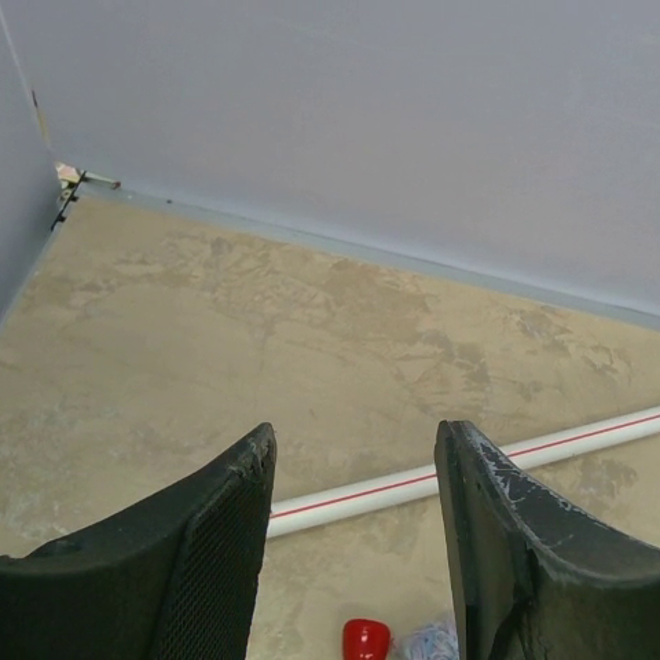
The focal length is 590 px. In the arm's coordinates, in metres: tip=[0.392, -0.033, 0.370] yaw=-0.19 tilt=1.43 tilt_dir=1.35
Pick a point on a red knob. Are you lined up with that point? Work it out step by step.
Red knob: pixel (363, 633)
Going straight down, the gripper lands at: (287, 631)
Error right in the picture ≈ 0.053 m
Error up in the picture ≈ -0.003 m
Picture right, in the arm's axes = (cos(yaw), sin(yaw)) = (cos(-0.19), sin(-0.19)) = (0.982, -0.189)
Picture up, in the arm's axes = (-sin(yaw), cos(yaw)) = (0.189, 0.982)
Move = error right × picture right + error up × picture up = 0.053 × (0.982, -0.189) + (-0.003) × (0.189, 0.982) = (0.051, -0.013) m
Target = tip + move = (0.392, -0.033) + (0.051, -0.013) = (0.443, -0.046) m
Length of the move = √(0.051² + (-0.013)²) = 0.053 m
Lined up (within 0.02 m)? 0.053 ≥ 0.02, so no
